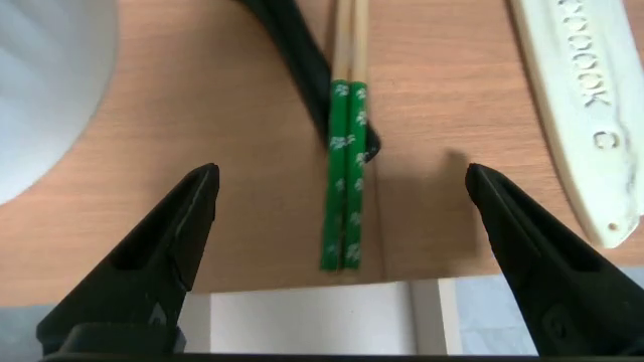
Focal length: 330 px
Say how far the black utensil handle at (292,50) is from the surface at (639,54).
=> about 0.165 meters
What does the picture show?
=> A black two-fingered gripper is over a wooden surface with a pair of green-ended chopsticks, a black handle beneath them, a white handle with raised lettering on the right and part of a round white object on the left.
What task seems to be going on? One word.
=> Grasping
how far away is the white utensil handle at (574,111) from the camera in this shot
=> about 0.142 meters
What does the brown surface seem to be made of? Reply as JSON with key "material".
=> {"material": "wood"}
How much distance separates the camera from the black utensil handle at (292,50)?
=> about 0.153 meters
